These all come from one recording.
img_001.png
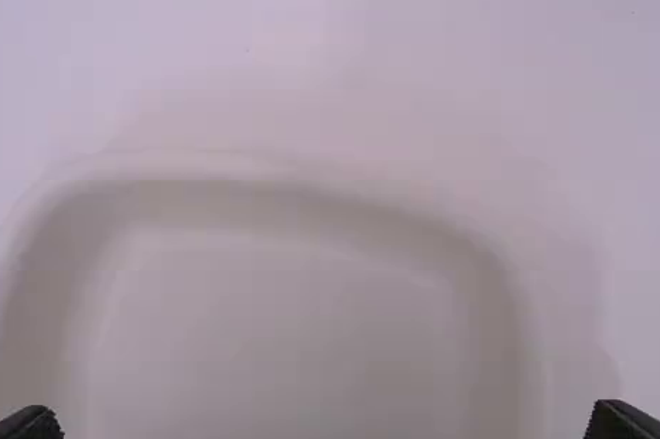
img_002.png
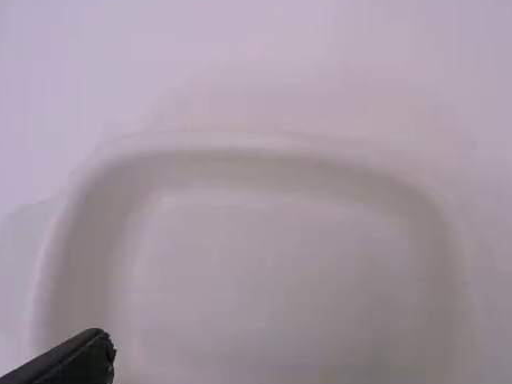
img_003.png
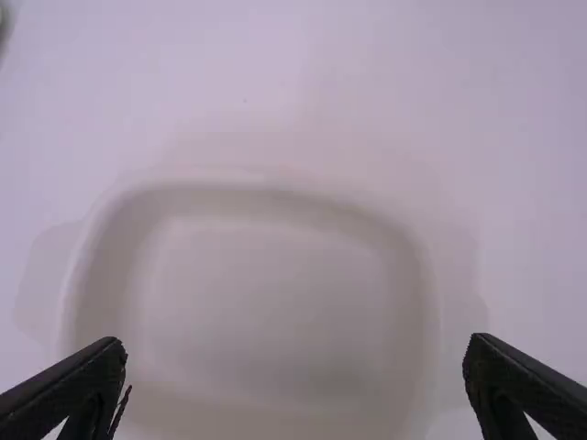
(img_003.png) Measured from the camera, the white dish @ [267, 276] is 22.0 centimetres away.
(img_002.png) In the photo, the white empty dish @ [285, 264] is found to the left of the gripper.
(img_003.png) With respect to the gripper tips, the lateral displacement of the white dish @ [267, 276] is 1.8 centimetres to the left.
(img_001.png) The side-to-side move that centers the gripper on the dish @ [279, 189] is 1.6 centimetres to the left.
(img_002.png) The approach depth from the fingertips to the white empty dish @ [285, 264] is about 11.7 centimetres.
